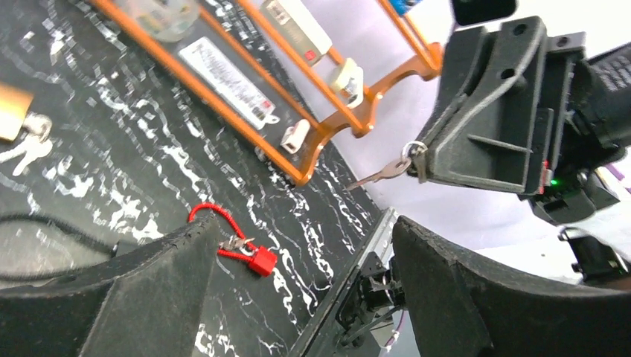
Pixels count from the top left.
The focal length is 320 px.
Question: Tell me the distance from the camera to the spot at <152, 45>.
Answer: 46.7cm.

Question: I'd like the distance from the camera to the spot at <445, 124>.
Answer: 16.2cm.

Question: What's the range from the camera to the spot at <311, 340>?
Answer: 47.8cm.

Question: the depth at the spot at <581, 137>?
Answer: 24.5cm.

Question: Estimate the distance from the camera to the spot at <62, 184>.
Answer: 32.9cm.

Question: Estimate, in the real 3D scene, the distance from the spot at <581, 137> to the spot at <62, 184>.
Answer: 47.4cm.

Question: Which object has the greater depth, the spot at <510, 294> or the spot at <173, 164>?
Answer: The spot at <173, 164>.

